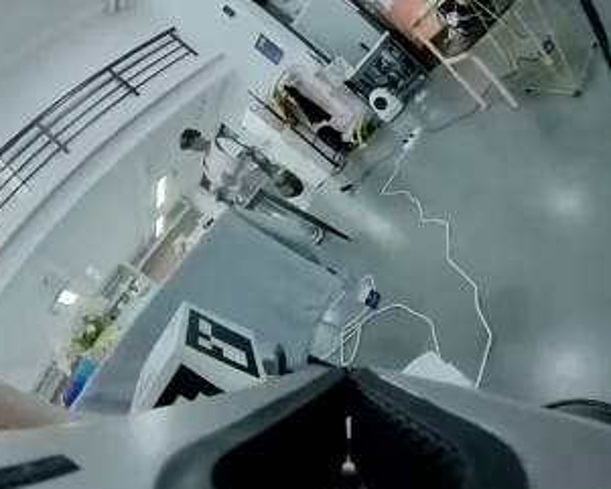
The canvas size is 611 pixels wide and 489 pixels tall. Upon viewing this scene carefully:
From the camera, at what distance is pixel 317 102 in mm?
4125

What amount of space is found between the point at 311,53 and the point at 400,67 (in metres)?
1.222

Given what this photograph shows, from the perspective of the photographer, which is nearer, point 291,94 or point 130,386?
point 130,386

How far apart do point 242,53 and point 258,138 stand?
1392 millimetres

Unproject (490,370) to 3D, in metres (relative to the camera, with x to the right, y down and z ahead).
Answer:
(0.474, 0.343, 0.693)

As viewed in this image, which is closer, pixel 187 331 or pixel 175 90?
pixel 187 331

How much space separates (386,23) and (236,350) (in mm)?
4216

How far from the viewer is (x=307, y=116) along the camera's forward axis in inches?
175.59

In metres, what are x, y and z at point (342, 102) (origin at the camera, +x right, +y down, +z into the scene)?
(0.470, -1.940, 3.889)

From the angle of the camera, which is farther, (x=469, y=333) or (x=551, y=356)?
(x=469, y=333)

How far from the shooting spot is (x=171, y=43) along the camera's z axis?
4.383 metres

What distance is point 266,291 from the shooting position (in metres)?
0.671

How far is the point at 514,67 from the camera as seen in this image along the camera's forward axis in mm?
1447

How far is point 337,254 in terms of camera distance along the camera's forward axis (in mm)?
2234

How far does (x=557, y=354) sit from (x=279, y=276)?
673 millimetres

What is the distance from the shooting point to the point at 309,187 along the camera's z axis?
509.4 centimetres

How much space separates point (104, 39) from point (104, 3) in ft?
2.834

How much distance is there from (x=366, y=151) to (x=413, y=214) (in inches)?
86.48

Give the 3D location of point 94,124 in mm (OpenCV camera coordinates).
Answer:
(-2908, -1549, 3634)

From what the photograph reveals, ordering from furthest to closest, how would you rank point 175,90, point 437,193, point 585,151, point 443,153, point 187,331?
point 175,90, point 443,153, point 437,193, point 585,151, point 187,331

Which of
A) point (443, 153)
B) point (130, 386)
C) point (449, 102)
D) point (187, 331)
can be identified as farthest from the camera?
point (449, 102)

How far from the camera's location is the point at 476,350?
77.2 centimetres

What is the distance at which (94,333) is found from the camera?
2.401ft
